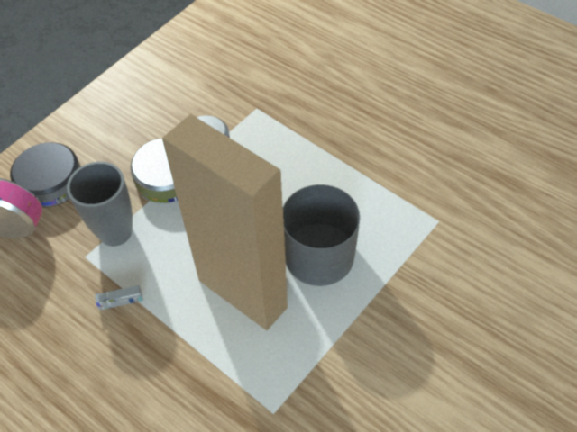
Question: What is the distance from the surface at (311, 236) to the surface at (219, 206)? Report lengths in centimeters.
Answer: 23.8 cm.

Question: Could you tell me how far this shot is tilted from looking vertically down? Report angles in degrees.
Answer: 34°.

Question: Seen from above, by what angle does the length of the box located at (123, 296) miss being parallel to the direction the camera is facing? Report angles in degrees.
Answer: 79°.

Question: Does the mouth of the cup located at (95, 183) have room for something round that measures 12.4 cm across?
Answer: No.

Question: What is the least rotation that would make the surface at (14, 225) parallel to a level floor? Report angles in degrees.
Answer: 90°.

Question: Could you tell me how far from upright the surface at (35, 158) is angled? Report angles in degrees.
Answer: 90°.

